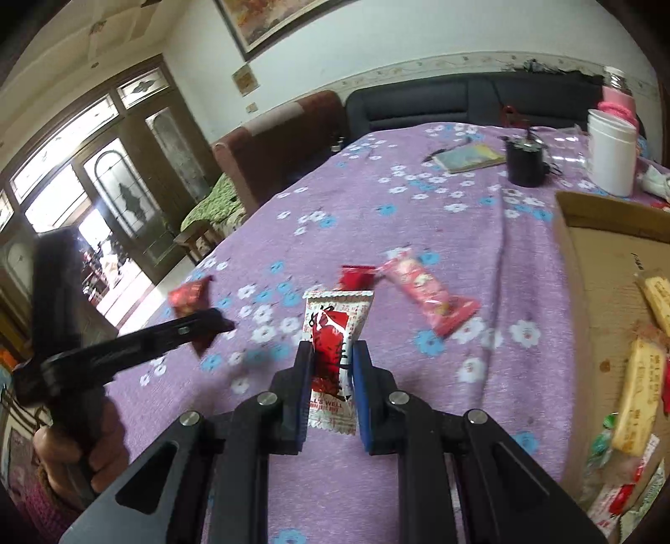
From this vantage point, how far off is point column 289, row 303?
26.3 cm.
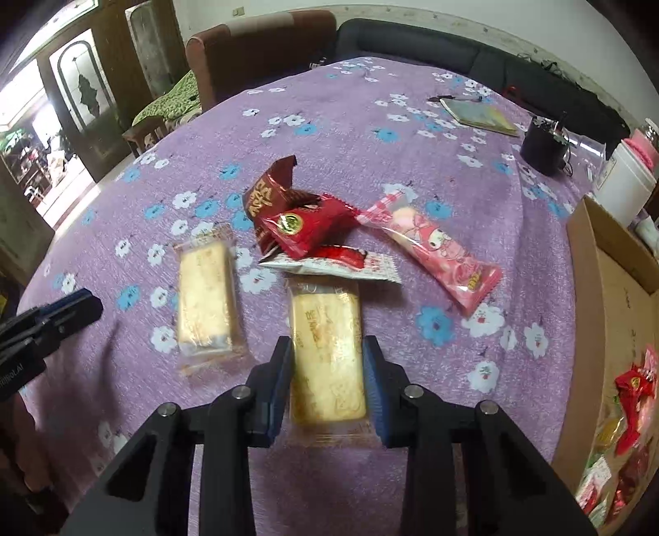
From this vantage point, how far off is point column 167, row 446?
4.8 cm.
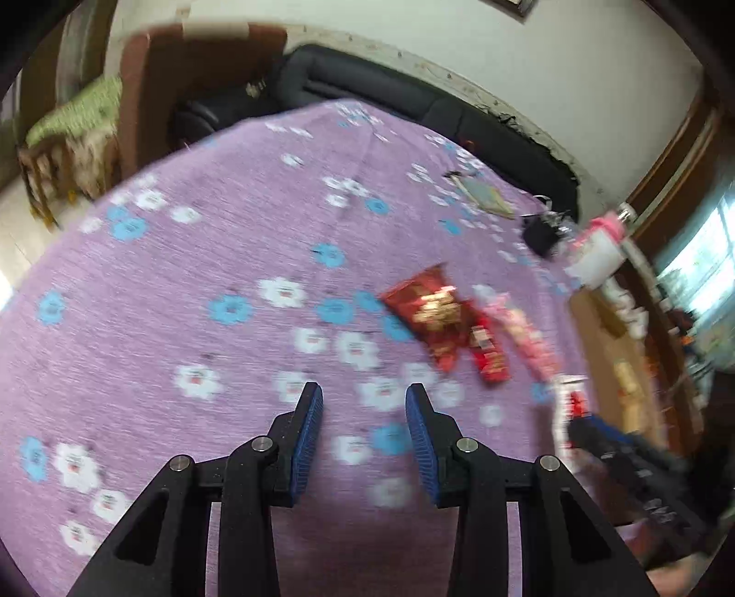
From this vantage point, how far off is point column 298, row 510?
10.2 cm.
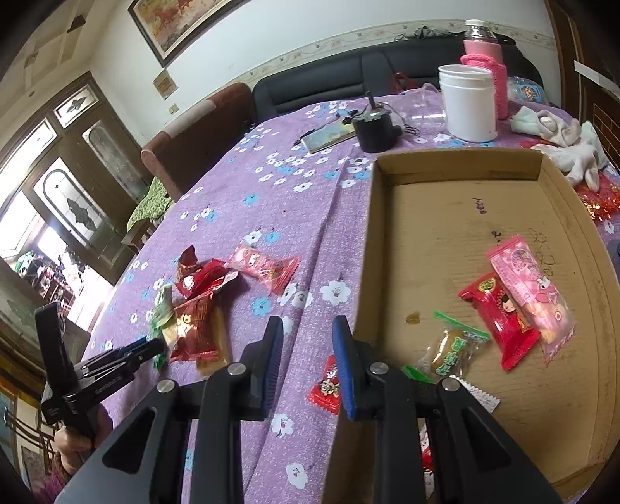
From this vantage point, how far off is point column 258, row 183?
38.5 cm.
